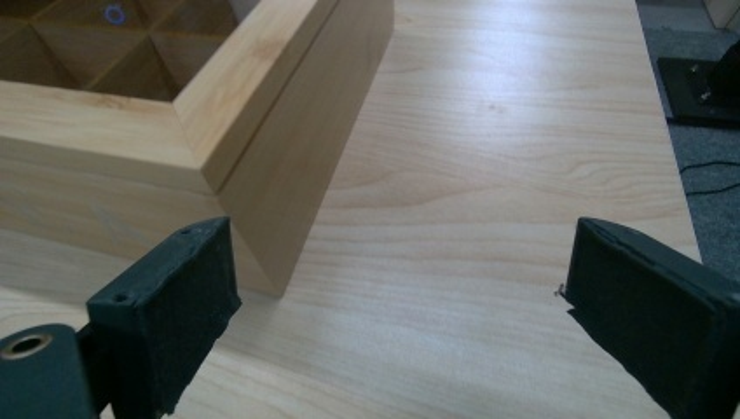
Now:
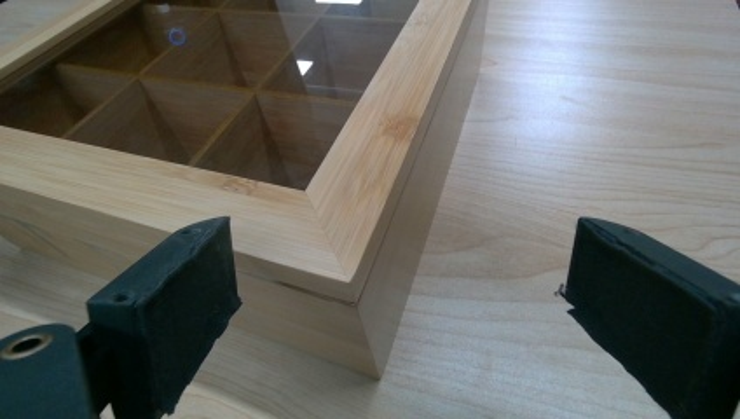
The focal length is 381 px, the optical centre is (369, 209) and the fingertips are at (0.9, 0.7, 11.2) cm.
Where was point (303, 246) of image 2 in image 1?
[163, 145]
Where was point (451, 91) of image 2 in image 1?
[340, 31]
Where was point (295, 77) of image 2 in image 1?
[195, 22]
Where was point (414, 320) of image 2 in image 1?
[316, 246]
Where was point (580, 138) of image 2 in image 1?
[489, 85]
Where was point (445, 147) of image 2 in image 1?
[345, 90]
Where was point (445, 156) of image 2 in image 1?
[347, 99]
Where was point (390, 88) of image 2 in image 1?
[264, 20]
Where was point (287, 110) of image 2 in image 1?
[180, 49]
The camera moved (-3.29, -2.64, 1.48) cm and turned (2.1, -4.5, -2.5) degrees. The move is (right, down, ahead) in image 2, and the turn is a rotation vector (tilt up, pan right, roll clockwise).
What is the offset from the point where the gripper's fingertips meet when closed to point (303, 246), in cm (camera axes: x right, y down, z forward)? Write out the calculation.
In image 1: (163, 145)
Lens distortion: small
Corrected for the turn = (163, 145) rotated by (-2.1, 4.5, 2.5) degrees = (204, 154)
Shift in x = 204 - 303 = -99 px
Pixels from centre = 204 - 369 = -165 px
Depth = (focal length * move right - pixels from centre * move ahead) / shift = (381 * (-3.29) - (-165) * 1.48) / (-99) = (-1253.49 - (-244.2)) / (-99) = -1009.29 / (-99) = 10.2 cm
Right of the camera = (x - centre x) * depth / focal length = (303 - 369) * 10.2 / 381 = -1.8 cm
Down from the camera = (y - centre y) * depth / focal length = (246 - 209) * 10.2 / 381 = 1.0 cm
Offset = (right, down, depth) - fingertips = (-1.8, 1.0, 10.2) - (0.9, 0.7, 11.2) = (-2.7, 0.3, -1.0) cm
Would the fingertips close on that exact spot? maybe
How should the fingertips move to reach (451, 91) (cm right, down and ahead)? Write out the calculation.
In image 1: (340, 31)
Lens distortion: small
Corrected for the turn = (340, 31) rotated by (-2.1, 4.5, 2.5) degrees = (378, 48)
Shift in x = 378 - 451 = -73 px
Pixels from centre = 378 - 369 = 9 px
Depth = (focal length * move right - pixels from centre * move ahead) / shift = (381 * (-3.29) - 9 * 1.48) / (-73) = (-1253.49 - 13.32) / (-73) = -1266.81 / (-73) = 17.4 cm
Right of the camera = (x - centre x) * depth / focal length = (451 - 369) * 17.4 / 381 = 3.7 cm
Down from the camera = (y - centre y) * depth / focal length = (91 - 209) * 17.4 / 381 = -5.4 cm
Offset = (right, down, depth) - fingertips = (3.7, -5.4, 17.4) - (0.9, 0.7, 11.2) = (2.8, -6.1, 6.2) cm
Would the fingertips close on that exact spot? no
